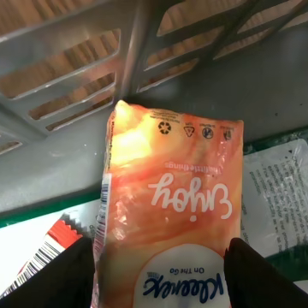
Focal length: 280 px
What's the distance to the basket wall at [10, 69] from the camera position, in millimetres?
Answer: Maybe 48 mm.
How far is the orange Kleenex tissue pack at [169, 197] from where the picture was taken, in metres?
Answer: It's roughly 0.092 m from the lens.
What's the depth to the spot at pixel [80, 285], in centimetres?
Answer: 8.3 cm, roughly.
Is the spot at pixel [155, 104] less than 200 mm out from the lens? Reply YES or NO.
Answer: YES
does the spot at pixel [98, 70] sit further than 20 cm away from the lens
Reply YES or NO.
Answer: NO
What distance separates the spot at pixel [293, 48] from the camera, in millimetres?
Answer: Roughly 144 mm from the viewpoint.
